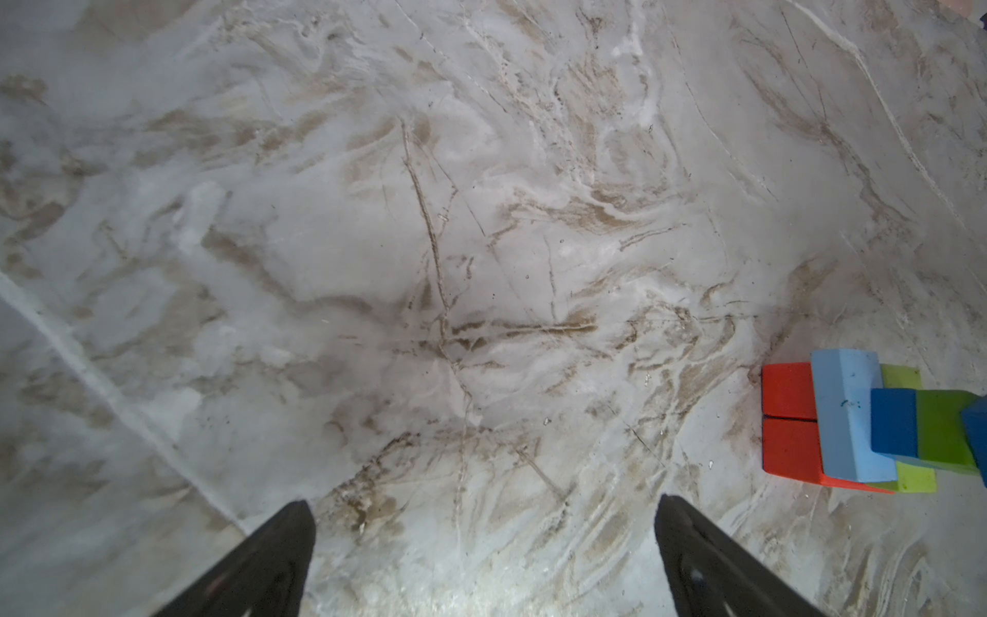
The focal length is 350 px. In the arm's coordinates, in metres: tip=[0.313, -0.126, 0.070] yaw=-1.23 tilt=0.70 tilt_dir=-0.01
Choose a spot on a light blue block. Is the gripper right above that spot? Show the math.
Light blue block: pixel (844, 369)
Going straight down, the gripper lands at: (442, 474)
Error right in the picture: about 0.196 m
Error up in the picture: about 0.043 m
Picture right, in the arm's axes = (cos(yaw), sin(yaw)) = (cos(-1.23), sin(-1.23)) = (0.334, -0.942)
Picture up, in the arm's axes = (-sin(yaw), cos(yaw)) = (0.942, 0.334)
Move = error right * picture right + error up * picture up = 0.196 * (0.334, -0.942) + 0.043 * (0.942, 0.334) = (0.106, -0.170) m
New position = tip + move = (0.313, -0.126) + (0.106, -0.170) = (0.419, -0.296) m
Length of the move = sqrt(0.106^2 + (-0.170)^2) = 0.200 m
Lined up (within 0.02 m)? 0.200 >= 0.02, so no
